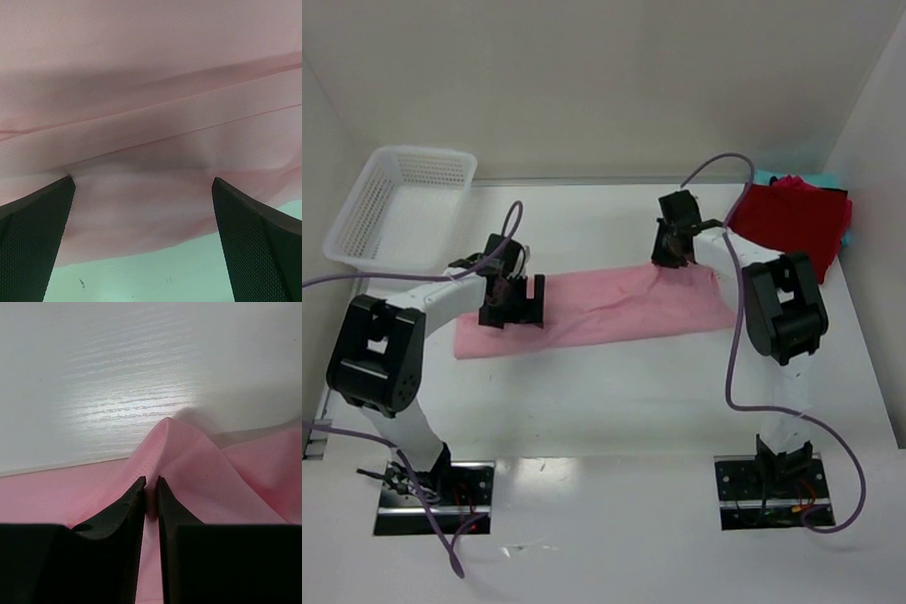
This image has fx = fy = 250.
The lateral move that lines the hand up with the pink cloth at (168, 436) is 10 mm to the right.
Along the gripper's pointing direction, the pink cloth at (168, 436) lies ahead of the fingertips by 27 mm.
